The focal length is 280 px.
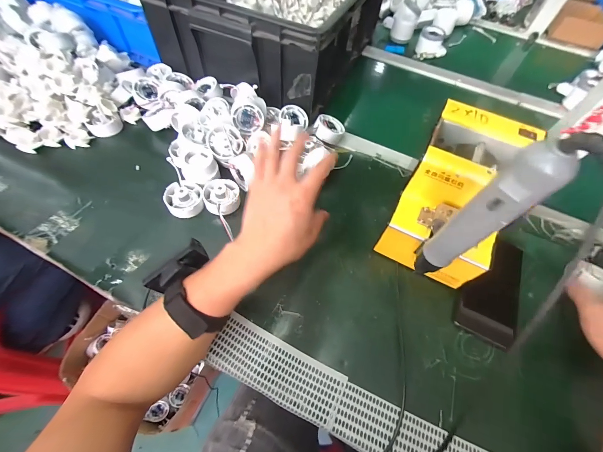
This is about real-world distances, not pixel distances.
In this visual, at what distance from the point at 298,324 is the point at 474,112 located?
0.348 metres

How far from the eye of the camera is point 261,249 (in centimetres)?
28.0

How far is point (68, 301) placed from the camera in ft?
2.571

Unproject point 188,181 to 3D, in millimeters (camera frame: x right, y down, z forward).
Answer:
(-181, -71, 442)

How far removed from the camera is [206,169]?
42.2 centimetres

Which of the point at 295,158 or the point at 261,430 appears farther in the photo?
the point at 261,430

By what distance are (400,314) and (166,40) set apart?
632 millimetres

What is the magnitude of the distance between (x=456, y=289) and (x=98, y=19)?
2.724 feet

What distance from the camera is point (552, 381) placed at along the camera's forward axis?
1.086 feet

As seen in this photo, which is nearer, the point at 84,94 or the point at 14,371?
the point at 84,94

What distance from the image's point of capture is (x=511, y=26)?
83.3 cm

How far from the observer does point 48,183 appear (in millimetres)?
479

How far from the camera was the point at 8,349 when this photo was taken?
0.701 meters

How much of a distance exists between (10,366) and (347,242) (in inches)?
35.36

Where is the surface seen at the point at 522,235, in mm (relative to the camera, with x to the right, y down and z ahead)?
(355, 15, 444)

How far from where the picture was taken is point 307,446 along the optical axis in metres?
0.505

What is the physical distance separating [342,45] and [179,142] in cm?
37.7

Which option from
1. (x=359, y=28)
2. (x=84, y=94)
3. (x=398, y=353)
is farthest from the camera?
(x=359, y=28)

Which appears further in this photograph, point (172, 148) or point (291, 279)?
point (172, 148)

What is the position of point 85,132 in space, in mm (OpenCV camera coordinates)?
(-388, -168, 497)

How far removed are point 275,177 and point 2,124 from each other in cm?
53.2

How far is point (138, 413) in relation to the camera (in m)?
0.279

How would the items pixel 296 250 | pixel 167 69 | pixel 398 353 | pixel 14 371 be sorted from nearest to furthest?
1. pixel 296 250
2. pixel 398 353
3. pixel 167 69
4. pixel 14 371
